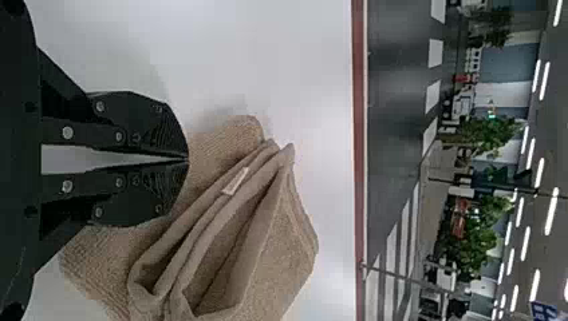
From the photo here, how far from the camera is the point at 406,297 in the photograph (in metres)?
6.348

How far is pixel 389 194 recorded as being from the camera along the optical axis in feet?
13.834

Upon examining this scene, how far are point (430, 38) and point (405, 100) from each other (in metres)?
2.227

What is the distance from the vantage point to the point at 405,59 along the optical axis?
425.8 cm

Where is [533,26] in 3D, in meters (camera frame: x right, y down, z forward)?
(9.997, -5.349, 11.516)

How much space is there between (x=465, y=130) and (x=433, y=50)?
3.166m

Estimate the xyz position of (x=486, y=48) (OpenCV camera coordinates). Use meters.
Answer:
(9.133, -4.990, 12.929)

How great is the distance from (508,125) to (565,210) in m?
2.846

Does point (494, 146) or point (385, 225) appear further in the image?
point (494, 146)

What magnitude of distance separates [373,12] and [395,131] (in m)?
1.812

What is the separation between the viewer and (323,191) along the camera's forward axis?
0.462m

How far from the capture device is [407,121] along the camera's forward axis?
4798mm

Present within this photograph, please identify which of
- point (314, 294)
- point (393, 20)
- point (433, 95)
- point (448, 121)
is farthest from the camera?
point (448, 121)

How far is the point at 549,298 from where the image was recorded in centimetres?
648.9

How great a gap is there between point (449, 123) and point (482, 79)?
23.057 ft

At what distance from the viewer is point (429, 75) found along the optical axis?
6.093 metres

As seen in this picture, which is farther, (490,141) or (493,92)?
(493,92)

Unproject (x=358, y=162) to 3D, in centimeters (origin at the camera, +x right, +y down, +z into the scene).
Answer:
(77.9, 3.3, 304.7)

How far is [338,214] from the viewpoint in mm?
513

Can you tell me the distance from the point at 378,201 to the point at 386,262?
1292 mm

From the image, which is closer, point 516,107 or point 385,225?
point 385,225

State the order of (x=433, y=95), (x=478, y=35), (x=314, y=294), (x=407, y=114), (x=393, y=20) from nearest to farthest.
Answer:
(x=314, y=294) → (x=393, y=20) → (x=407, y=114) → (x=433, y=95) → (x=478, y=35)

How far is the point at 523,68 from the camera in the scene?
12.314 metres
